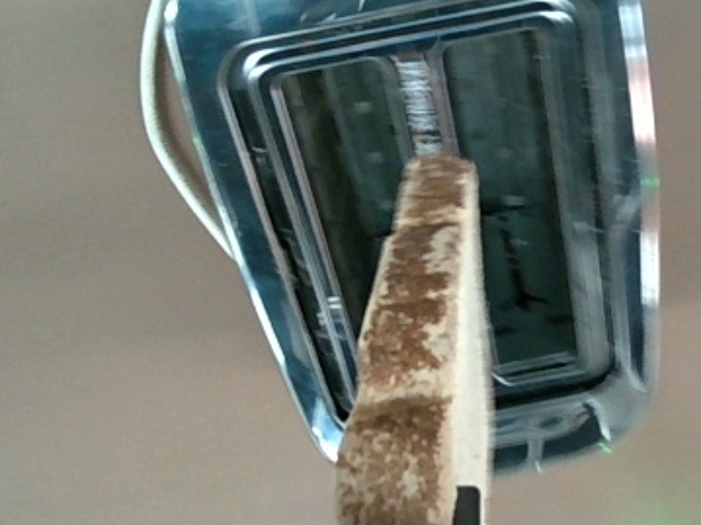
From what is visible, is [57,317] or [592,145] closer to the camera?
[592,145]

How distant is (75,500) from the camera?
608mm

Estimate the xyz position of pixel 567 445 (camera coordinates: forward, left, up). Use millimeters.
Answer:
(307, -90, -77)

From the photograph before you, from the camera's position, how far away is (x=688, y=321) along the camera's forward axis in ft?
1.63

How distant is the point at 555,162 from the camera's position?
0.26 metres

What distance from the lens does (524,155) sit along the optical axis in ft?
0.86

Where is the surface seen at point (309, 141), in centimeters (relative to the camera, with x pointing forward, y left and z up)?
(25.9, 1.3, 4.1)

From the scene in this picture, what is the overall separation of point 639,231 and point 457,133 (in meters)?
0.08

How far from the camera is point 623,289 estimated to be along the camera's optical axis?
0.28 metres

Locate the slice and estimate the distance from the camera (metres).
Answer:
[412, 334], 0.147 metres

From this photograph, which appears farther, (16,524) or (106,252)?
(16,524)

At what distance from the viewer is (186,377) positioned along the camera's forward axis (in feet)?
1.78

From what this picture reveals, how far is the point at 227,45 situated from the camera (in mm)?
244

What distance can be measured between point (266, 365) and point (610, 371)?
0.29 meters

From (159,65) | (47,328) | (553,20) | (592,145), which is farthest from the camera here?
(47,328)

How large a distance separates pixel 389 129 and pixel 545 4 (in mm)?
65

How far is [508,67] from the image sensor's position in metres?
0.24

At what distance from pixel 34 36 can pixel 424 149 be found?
27.4cm
